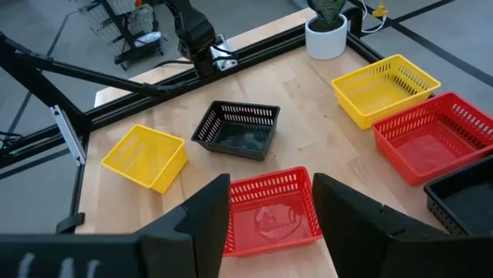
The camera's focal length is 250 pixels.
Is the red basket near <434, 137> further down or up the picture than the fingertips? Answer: up
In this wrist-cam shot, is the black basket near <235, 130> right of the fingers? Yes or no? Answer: no
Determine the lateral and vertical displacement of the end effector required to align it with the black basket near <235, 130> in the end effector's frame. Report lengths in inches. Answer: left 1.5 inches, then down 4.6 inches
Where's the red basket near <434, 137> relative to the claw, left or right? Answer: right
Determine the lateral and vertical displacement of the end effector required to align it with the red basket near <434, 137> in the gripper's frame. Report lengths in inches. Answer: right 12.0 inches, then down 3.4 inches
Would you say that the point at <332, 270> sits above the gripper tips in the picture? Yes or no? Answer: no
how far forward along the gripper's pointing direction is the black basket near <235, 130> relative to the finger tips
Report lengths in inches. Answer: 16.7 inches
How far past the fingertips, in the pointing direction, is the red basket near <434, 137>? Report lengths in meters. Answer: 0.302 meters
